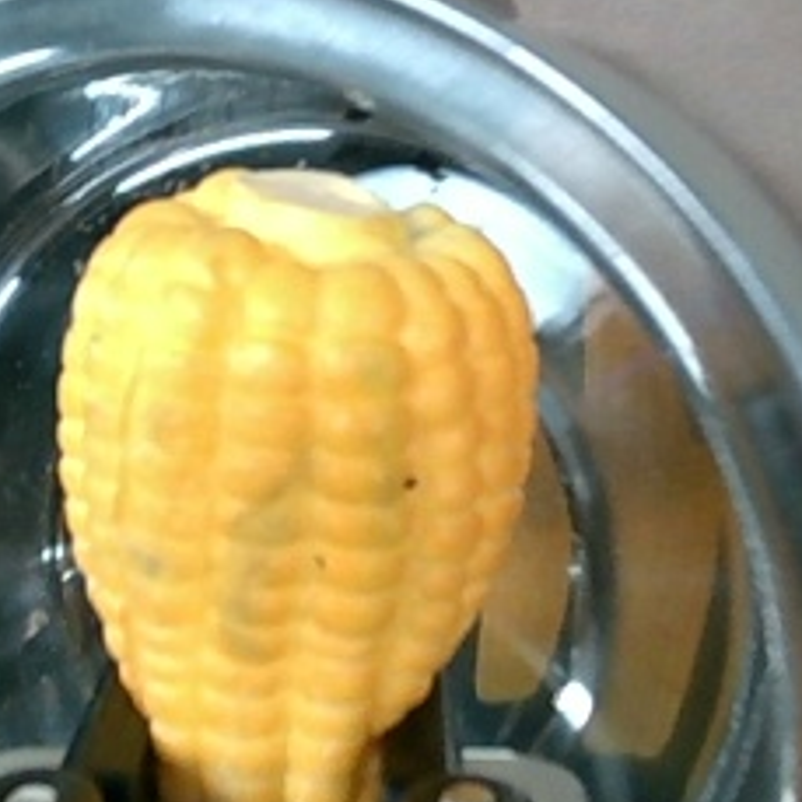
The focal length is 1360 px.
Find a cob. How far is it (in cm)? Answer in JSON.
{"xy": [292, 453], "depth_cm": 12.0}
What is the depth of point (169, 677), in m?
0.127
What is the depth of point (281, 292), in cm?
12.3
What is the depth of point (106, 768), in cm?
12.6
